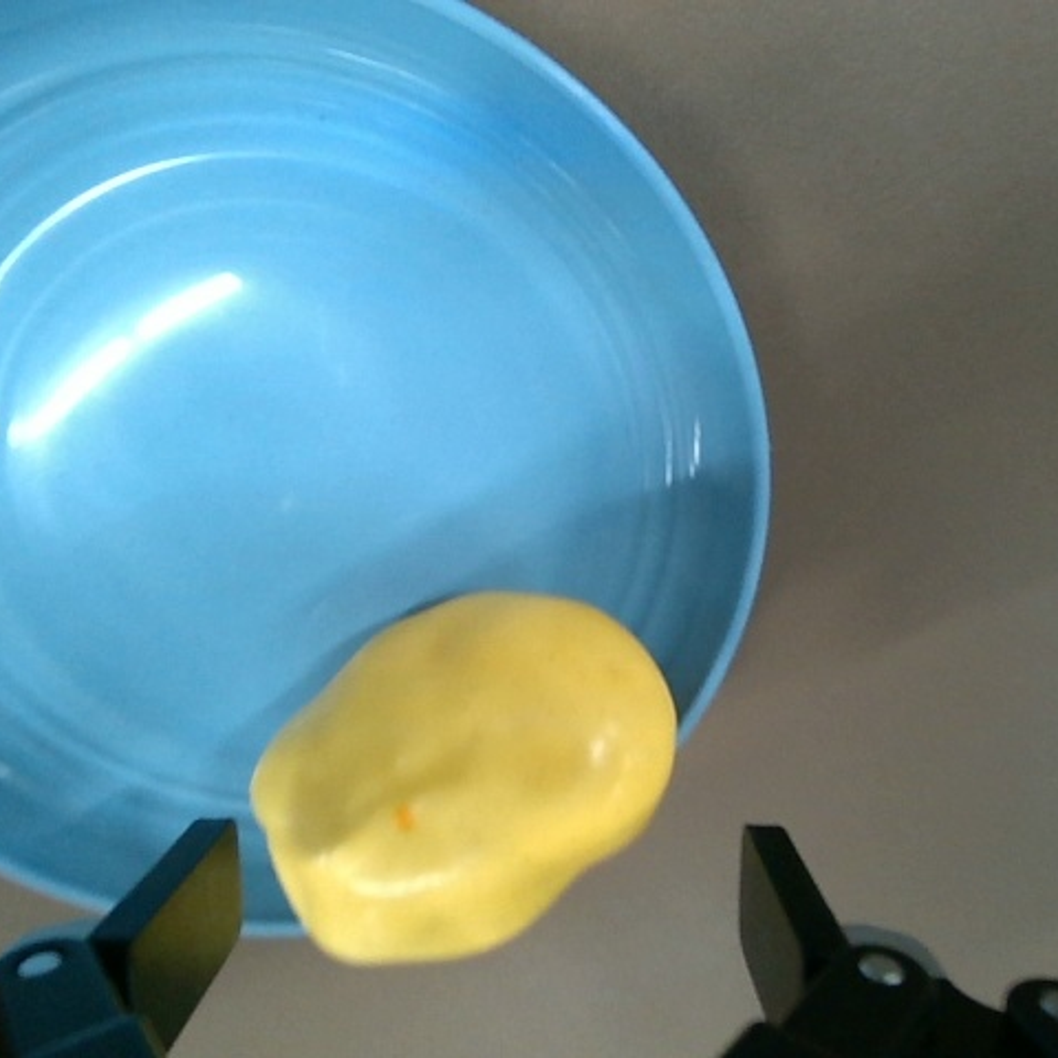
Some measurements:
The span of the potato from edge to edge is 8.9 centimeters.
